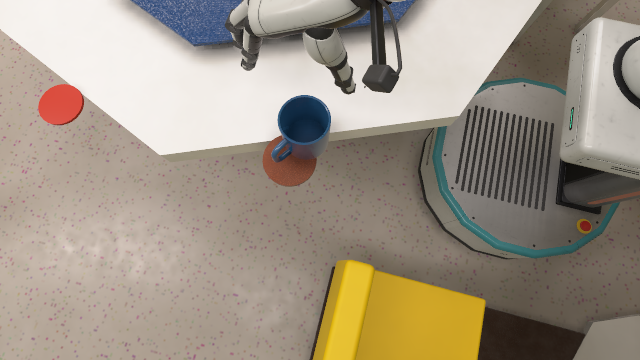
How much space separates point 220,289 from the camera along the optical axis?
4.353ft

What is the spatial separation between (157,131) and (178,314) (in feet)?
2.921

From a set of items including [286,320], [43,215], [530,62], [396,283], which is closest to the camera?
[396,283]

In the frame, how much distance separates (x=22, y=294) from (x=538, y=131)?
199.0 centimetres

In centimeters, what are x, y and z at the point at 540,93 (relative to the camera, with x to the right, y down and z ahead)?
(77.9, -30.6, 122.4)

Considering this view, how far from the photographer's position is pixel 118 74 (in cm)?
71.7

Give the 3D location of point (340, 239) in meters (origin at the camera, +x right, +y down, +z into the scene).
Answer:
(0.081, 0.235, 1.368)

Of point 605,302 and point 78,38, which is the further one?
point 605,302

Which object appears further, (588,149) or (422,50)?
(422,50)

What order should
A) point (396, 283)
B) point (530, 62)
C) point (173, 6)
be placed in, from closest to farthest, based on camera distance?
point (173, 6) < point (396, 283) < point (530, 62)

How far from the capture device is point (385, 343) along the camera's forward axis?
88.3cm

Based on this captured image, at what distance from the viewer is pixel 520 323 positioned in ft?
4.175

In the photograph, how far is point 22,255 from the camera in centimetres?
136.0

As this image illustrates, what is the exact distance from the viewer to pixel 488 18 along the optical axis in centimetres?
74.3

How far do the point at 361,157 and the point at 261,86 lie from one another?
79.8cm

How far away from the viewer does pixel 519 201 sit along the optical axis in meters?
1.136

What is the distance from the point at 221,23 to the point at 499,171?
37.99 inches

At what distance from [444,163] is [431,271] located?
17.46 inches

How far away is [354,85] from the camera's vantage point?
515 millimetres

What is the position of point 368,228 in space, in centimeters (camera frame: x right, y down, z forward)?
(19.3, 19.3, 137.7)

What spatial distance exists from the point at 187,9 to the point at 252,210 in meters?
0.831

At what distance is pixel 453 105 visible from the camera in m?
0.697

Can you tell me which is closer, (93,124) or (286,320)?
(286,320)
